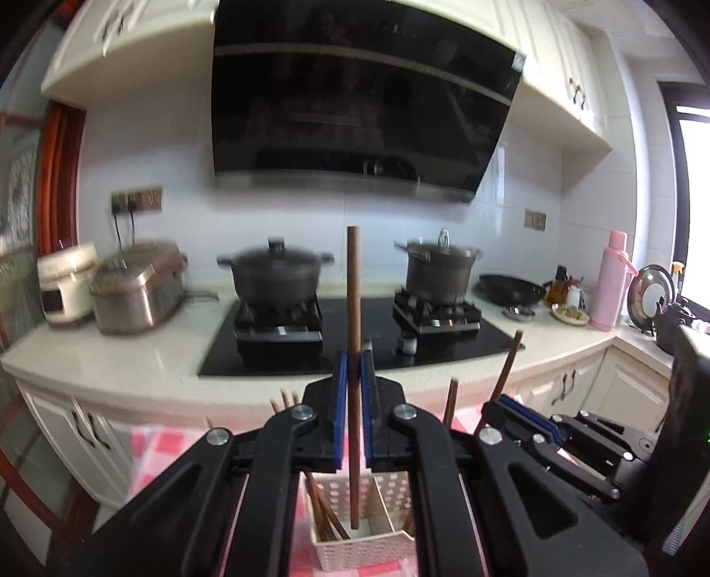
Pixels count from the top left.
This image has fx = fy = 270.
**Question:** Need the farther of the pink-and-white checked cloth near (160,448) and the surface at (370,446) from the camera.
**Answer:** The pink-and-white checked cloth near (160,448)

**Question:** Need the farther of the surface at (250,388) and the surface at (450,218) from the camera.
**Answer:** The surface at (450,218)

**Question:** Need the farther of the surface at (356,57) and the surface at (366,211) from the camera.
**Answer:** The surface at (366,211)

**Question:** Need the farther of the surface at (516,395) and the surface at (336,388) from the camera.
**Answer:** The surface at (516,395)

